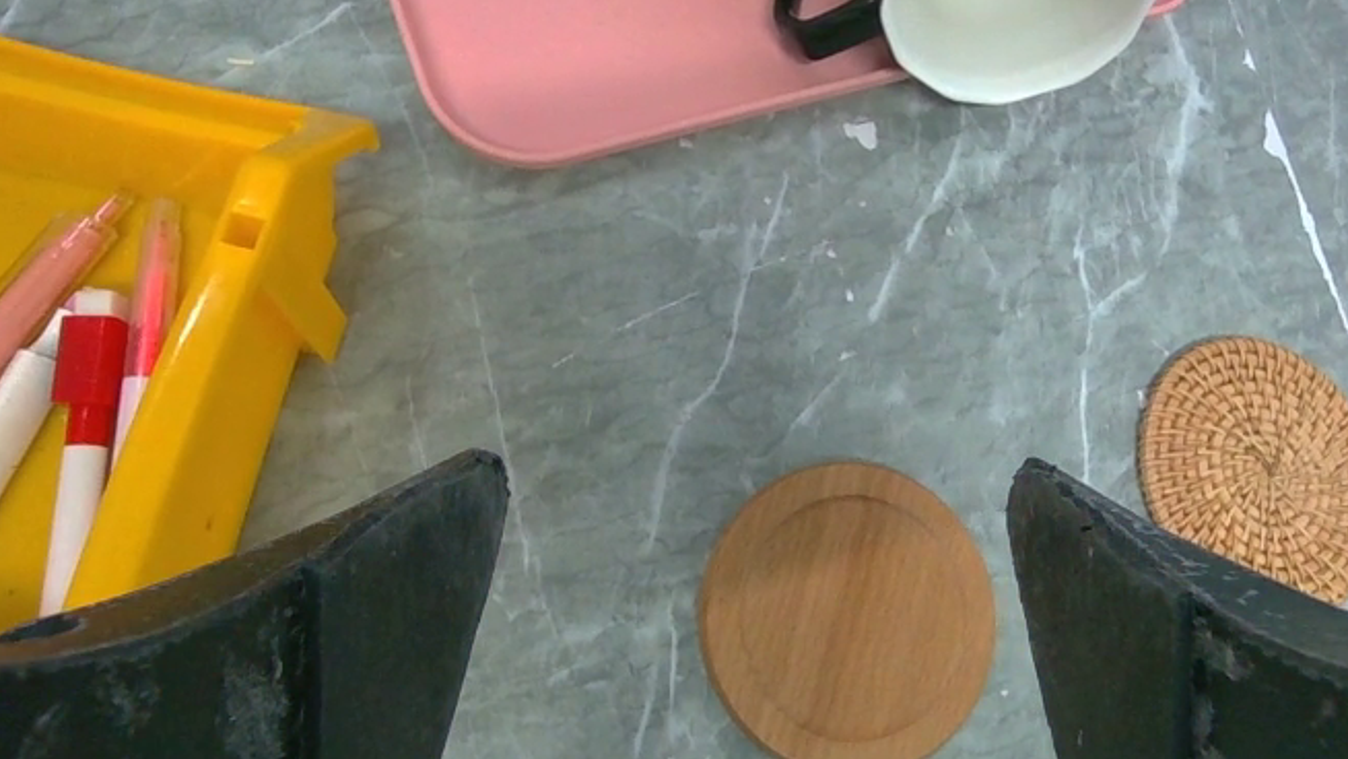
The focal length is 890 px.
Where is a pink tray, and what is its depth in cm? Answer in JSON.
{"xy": [592, 38], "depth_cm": 29.8}
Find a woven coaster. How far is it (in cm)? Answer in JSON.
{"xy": [1254, 452], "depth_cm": 31.1}
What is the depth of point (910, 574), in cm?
26.9
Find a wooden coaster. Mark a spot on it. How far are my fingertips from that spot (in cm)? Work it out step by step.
Where the fingertips would meet: pixel (750, 469), depth ≈ 14.9 cm
Wooden coaster: pixel (846, 601), depth ≈ 26.3 cm
Ahead = object depth − fingertip depth = 26.3 − 14.9 = 11.4 cm
Right of the fingertips ≈ 2.3 cm
Down from the fingertips ≈ 5.2 cm
Straight-line distance = √(ahead² + right² + down²) = √(11.4² + 2.3² + 5.2²) = 12.7 cm
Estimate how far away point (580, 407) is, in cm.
26.6
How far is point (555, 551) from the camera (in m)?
0.254
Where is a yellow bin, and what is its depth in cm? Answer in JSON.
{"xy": [52, 130], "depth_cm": 22.5}
